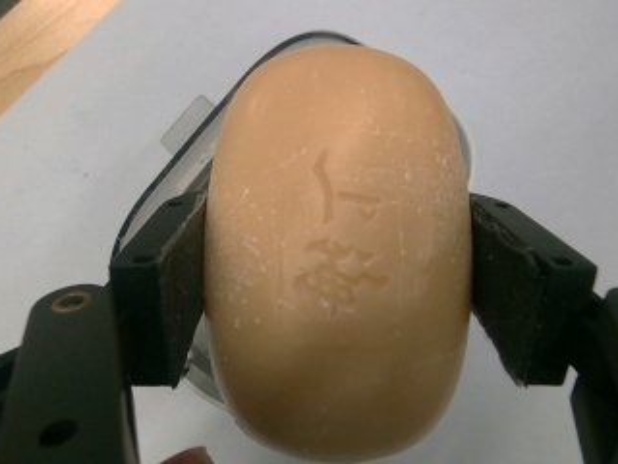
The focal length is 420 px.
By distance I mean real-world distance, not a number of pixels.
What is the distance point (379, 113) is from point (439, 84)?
128 mm

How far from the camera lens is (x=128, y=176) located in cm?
19.5

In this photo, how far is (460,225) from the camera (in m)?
0.09

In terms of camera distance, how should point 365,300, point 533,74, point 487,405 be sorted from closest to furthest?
point 365,300
point 487,405
point 533,74

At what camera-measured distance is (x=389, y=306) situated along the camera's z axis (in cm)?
7.9

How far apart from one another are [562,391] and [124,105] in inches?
9.24

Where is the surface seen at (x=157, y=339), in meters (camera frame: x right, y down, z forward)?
(-0.027, 0.019, 0.074)

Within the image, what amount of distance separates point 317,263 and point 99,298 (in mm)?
39

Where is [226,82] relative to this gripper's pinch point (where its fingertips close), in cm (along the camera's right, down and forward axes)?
(-4.4, -6.8, 9.4)

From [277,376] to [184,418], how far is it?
11.9 cm

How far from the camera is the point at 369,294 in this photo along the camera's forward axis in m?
0.08

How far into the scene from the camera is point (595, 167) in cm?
18.8

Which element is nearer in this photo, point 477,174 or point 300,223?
point 300,223

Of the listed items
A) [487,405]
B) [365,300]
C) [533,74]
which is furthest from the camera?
[533,74]

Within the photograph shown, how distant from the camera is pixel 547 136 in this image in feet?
0.63

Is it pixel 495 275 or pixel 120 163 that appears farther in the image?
pixel 120 163

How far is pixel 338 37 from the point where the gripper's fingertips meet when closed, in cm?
12.9

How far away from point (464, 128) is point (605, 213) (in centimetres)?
7.2

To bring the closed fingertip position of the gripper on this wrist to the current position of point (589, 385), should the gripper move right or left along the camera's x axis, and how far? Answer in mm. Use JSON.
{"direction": "right", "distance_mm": 43}

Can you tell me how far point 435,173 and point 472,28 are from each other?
152 mm

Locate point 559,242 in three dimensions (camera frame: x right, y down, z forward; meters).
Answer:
(0.048, 0.002, 0.080)

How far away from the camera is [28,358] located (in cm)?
5.9

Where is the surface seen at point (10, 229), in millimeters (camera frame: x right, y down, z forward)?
(-139, -1, 193)

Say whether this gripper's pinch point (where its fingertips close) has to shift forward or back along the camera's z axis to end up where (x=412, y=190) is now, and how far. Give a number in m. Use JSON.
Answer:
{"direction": "back", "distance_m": 0.024}

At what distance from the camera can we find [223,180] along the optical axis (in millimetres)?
89

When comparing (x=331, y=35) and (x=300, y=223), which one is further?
(x=331, y=35)

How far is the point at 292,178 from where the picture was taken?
0.08m
